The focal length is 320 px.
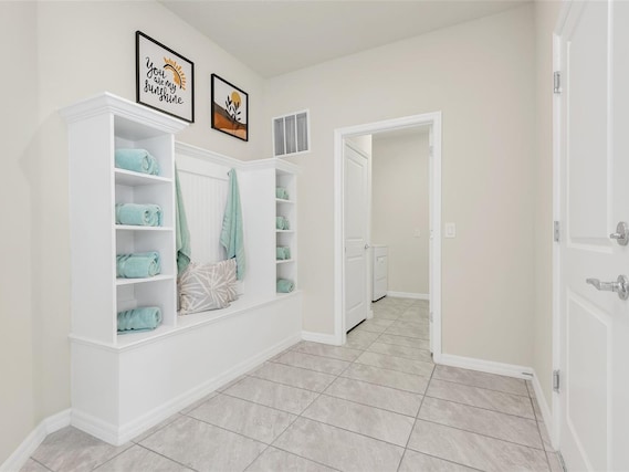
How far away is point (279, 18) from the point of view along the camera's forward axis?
8.45 feet

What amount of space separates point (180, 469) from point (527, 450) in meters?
1.64

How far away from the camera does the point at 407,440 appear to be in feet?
5.48

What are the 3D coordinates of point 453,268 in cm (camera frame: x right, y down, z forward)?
(114, 26, 268)

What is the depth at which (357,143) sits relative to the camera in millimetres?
3808

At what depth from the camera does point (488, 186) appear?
2.56 metres

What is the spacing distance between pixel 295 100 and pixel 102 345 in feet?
9.12

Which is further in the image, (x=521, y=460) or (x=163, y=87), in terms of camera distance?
(x=163, y=87)

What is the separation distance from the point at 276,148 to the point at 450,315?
233cm

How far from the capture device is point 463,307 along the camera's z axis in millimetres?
2662

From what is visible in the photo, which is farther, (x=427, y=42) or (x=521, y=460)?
(x=427, y=42)

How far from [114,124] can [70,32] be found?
599 mm

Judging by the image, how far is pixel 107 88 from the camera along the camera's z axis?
2.03m

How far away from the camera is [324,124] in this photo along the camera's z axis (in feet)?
10.5

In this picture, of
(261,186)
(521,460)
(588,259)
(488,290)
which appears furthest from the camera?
(261,186)

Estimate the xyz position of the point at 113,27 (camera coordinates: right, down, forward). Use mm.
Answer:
(-1302, -1350, 2059)

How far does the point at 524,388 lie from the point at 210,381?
2161 mm

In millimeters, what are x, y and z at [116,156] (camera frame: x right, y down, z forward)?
(-1148, -461, 1846)

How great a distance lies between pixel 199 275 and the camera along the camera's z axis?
240 centimetres

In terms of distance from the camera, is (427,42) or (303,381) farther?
(427,42)

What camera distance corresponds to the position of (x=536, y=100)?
2343 mm

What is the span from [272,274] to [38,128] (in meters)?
1.93

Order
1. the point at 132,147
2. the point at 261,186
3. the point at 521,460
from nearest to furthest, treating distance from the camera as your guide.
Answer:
the point at 521,460 → the point at 132,147 → the point at 261,186
